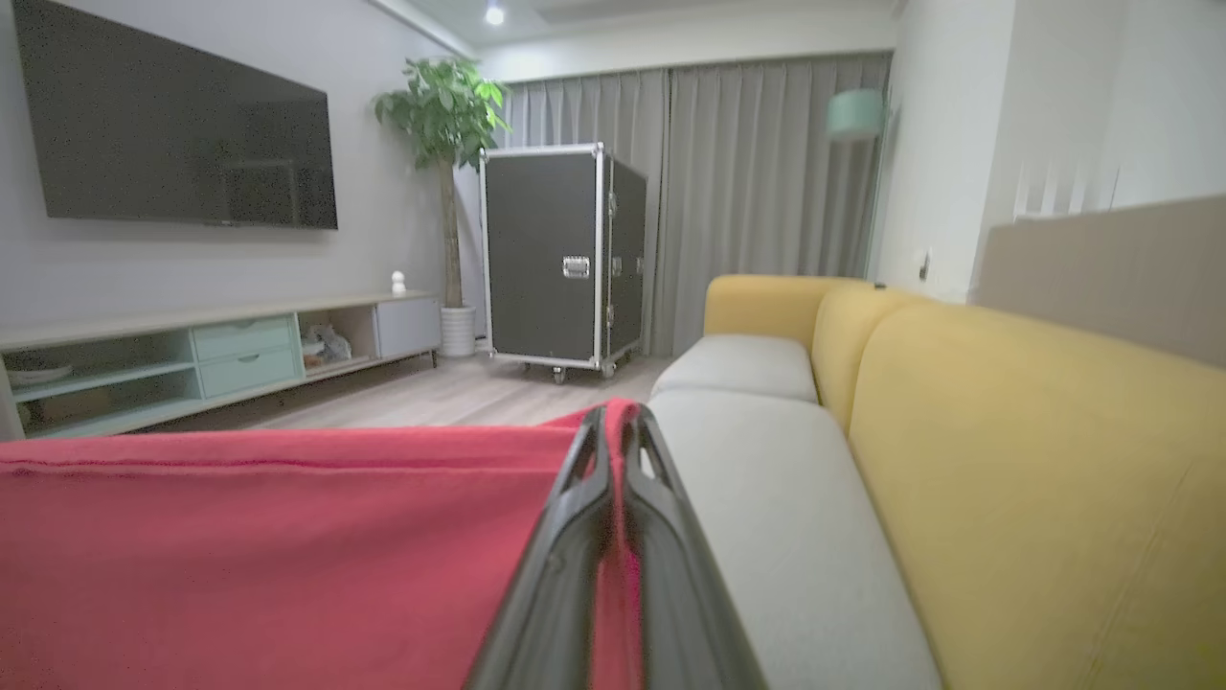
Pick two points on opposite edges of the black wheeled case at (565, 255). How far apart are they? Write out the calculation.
True size ~ 117.7 cm
Opposite edges: (561, 146), (570, 367)
Size in pixels = sqrt((570 - 561)**2 + (367 - 146)**2) = 221 px
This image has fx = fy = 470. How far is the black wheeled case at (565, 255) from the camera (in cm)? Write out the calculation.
Depth = focal length * true size / size in pixels = 470 * 117.7 / 221 = 250.3 cm
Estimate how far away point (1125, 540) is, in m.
0.340
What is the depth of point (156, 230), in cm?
186.4
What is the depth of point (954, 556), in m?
0.576
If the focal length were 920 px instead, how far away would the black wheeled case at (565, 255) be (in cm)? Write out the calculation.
Depth = focal length * true size / size in pixels = 920 * 117.7 / 221 = 490.0 cm
